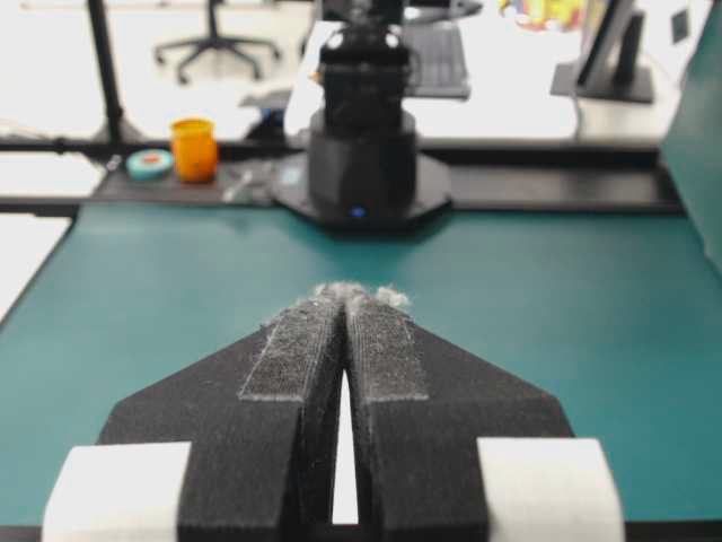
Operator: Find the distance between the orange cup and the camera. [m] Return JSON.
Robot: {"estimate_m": 0.848}
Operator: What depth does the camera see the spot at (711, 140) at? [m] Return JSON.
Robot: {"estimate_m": 0.723}
